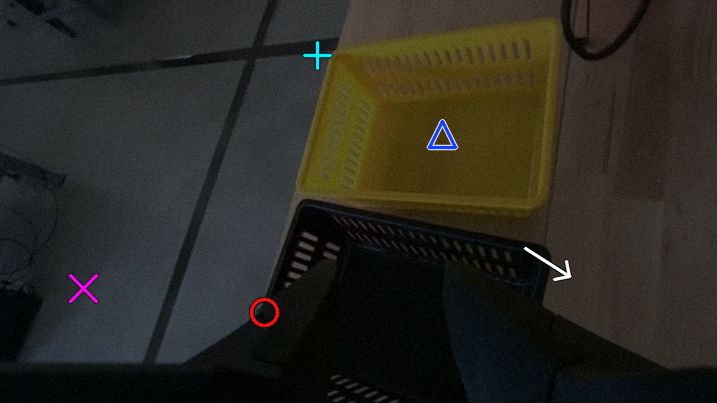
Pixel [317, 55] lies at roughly 1852 millimeters from the camera.
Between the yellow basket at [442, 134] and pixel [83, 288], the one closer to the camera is the yellow basket at [442, 134].
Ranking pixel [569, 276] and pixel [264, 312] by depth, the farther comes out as pixel [569, 276].
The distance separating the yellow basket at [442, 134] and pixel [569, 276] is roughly 169 millimeters.
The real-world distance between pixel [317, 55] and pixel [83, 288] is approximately 1587 millimeters.
